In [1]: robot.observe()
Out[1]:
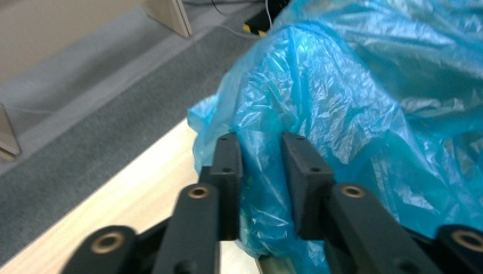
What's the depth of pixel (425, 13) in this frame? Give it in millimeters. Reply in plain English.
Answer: About 151 mm from the camera.
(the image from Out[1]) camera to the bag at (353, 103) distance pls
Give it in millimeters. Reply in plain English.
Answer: The depth is 118 mm.
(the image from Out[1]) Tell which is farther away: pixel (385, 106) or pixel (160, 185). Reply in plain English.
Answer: Pixel (160, 185) is more distant.
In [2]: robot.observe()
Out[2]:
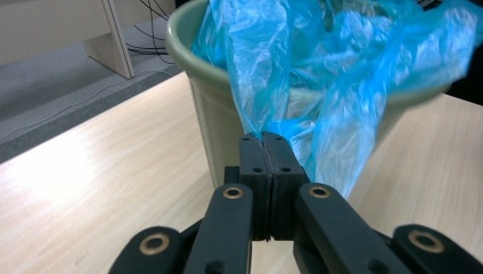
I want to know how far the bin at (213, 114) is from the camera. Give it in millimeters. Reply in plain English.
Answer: I'd estimate 187 mm.
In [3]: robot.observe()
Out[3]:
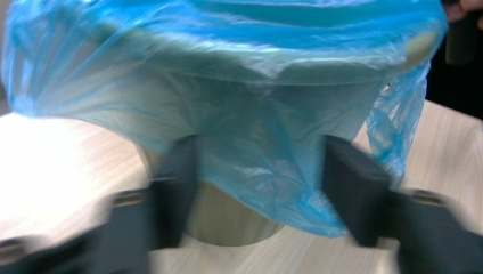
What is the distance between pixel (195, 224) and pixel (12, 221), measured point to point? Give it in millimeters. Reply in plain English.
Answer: 179 mm
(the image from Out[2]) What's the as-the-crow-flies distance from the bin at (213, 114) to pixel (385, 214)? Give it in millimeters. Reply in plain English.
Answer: 255 mm
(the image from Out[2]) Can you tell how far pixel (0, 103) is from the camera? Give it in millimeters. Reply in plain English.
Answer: About 1450 mm from the camera.
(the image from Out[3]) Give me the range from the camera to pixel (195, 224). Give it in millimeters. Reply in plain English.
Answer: I'd say 219 mm.
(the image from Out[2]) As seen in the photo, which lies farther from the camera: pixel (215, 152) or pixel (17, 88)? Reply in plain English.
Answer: Pixel (17, 88) is further away.
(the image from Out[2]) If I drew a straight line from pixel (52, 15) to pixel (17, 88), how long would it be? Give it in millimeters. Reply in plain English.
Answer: My estimate is 666 mm.
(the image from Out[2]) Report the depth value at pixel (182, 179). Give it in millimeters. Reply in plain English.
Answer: Close to 329 mm.
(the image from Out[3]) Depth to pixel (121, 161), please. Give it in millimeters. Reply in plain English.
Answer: 298 mm, roughly.
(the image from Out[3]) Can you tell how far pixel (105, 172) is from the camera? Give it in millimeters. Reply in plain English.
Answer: Somewhere near 284 mm.
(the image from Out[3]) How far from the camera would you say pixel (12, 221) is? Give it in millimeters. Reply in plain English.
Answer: It's 235 mm away.
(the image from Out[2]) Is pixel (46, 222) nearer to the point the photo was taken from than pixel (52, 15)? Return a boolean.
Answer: true
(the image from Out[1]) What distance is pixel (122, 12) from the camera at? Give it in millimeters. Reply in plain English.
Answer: Approximately 1294 mm.
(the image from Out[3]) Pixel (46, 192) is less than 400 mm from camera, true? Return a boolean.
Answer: true
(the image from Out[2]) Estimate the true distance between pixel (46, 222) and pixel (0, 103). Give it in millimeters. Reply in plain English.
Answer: It comes to 1702 mm.
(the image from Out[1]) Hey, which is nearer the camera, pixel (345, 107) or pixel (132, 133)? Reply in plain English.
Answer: Pixel (345, 107) is closer.
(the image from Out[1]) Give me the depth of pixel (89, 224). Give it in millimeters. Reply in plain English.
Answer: About 319 mm.
